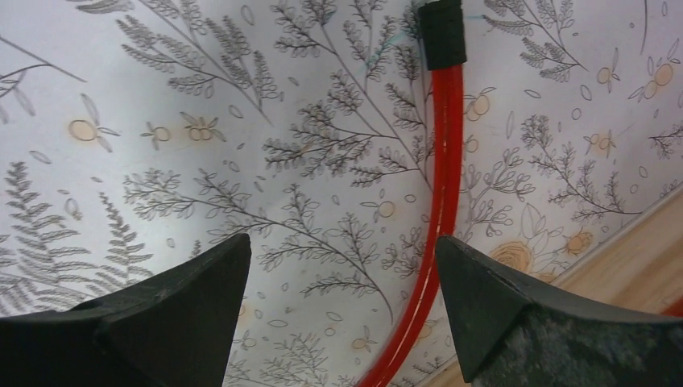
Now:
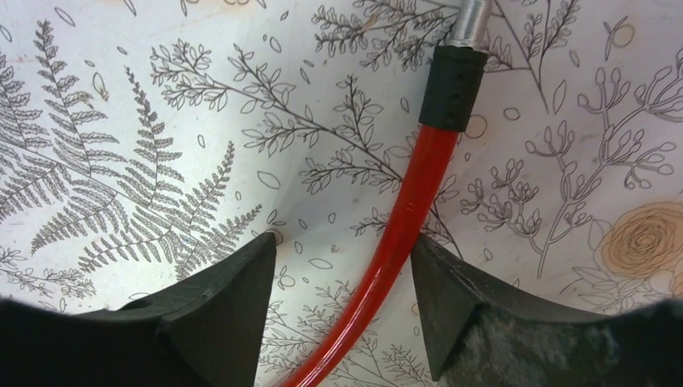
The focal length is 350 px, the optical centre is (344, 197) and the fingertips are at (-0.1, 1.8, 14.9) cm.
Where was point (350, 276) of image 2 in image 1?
[302, 328]
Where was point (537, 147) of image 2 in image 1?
[429, 217]
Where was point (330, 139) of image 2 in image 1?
[280, 229]
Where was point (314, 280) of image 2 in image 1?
[273, 337]
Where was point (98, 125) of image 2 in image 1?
[69, 240]
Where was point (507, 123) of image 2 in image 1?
[407, 205]
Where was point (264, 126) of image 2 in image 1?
[226, 225]
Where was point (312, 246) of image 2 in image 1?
[270, 311]
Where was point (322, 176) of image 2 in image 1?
[275, 257]
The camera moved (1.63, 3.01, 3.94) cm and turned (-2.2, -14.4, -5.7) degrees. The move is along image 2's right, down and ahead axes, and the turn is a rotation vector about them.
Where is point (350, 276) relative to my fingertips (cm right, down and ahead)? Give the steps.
Same point in image 1: (302, 328)
Lens distortion: small
With the camera's turn undone = (302, 328) rotated by (2.2, 14.4, 5.7) degrees = (378, 312)
Parallax in y = 312 - 276 = 36 px
Pixels from centre = 312 - 197 = 115 px
Depth = (focal length * move down - pixels from centre * move ahead) / parallax = (350 * 3.01 - 115 * 3.94) / 36 = (1053.5 - 453.1) / 36 = 600.4 / 36 = 16.7 cm
Right of the camera = (x - centre x) * depth / focal length = (350 - 344) * 16.7 / 350 = 0.3 cm
Down from the camera = (y - centre y) * depth / focal length = (276 - 197) * 16.7 / 350 = 3.8 cm
Offset = (right, down, depth) - fingertips = (0.3, 3.8, 16.7) - (-0.1, 1.8, 14.9) = (0.4, 2.0, 1.8) cm
Between the fingers? no
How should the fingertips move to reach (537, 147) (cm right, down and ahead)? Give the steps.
Same point in image 1: (429, 217)
Lens distortion: small
With the camera's turn undone = (429, 217) rotated by (2.2, 14.4, 5.7) degrees = (528, 219)
Parallax in y = 219 - 147 = 72 px
Pixels from centre = 219 - 197 = 22 px
Depth = (focal length * move down - pixels from centre * move ahead) / parallax = (350 * 3.01 - 22 * 3.94) / 72 = (1053.5 - 86.68) / 72 = 966.82 / 72 = 13.4 cm
Right of the camera = (x - centre x) * depth / focal length = (537 - 344) * 13.4 / 350 = 7.4 cm
Down from the camera = (y - centre y) * depth / focal length = (147 - 197) * 13.4 / 350 = -1.9 cm
Offset = (right, down, depth) - fingertips = (7.4, -1.9, 13.4) - (-0.1, 1.8, 14.9) = (7.5, -3.7, -1.5) cm
Between the fingers? no
